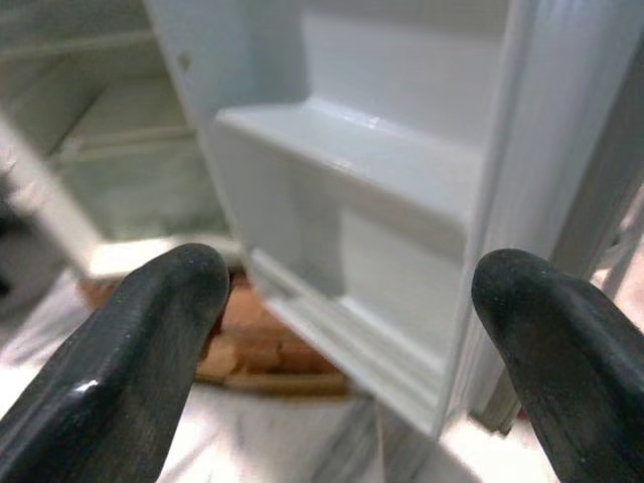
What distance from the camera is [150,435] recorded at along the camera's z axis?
6.7 centimetres

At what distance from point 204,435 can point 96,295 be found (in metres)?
0.370

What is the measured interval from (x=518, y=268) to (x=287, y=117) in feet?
1.145

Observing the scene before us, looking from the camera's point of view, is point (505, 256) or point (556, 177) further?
point (556, 177)

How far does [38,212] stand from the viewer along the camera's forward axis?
2.277 ft

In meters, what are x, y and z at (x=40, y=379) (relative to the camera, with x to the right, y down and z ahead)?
(-0.040, 0.019, 0.058)

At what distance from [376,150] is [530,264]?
26.2 cm

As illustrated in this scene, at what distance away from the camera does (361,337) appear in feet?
1.797

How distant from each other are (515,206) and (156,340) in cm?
23.1

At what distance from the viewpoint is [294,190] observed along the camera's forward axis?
1.687 ft

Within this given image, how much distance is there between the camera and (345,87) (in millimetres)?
369

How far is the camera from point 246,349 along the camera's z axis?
0.806m

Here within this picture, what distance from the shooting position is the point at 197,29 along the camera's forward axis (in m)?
0.380

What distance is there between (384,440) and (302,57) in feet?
2.240

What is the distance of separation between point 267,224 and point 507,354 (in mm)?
472

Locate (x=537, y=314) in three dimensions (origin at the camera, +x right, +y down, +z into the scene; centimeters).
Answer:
(4.1, 1.4, 7.8)

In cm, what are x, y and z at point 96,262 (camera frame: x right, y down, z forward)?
(-45.8, 4.0, 82.6)

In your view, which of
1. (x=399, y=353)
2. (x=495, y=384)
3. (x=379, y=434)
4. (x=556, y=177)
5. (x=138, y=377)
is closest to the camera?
(x=138, y=377)

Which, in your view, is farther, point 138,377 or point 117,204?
point 117,204

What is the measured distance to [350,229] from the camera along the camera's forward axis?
1.616ft

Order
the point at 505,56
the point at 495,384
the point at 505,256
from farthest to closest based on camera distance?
the point at 495,384 → the point at 505,56 → the point at 505,256

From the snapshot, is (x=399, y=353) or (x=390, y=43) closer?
(x=390, y=43)

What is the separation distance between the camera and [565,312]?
0.070m
